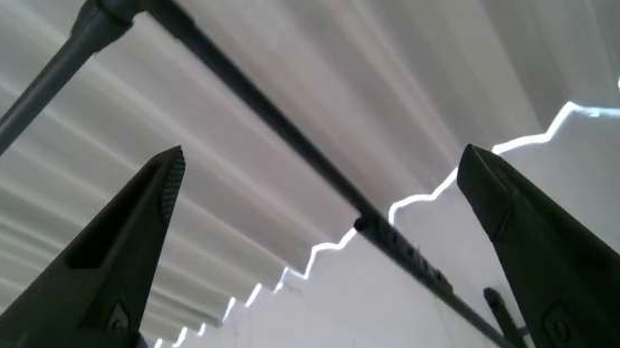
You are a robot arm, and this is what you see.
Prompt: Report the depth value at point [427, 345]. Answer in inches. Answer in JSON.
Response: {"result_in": 41.9}

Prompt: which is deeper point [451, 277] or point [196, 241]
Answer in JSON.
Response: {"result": "point [196, 241]"}

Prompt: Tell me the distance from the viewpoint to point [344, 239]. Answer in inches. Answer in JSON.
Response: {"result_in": 57.9}

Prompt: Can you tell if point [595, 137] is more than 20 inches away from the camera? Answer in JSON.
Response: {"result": true}

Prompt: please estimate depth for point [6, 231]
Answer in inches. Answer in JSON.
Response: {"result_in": 44.5}

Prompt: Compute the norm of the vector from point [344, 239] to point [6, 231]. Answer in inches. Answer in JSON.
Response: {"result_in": 46.7}

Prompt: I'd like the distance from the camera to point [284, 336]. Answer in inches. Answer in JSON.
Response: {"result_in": 54.9}

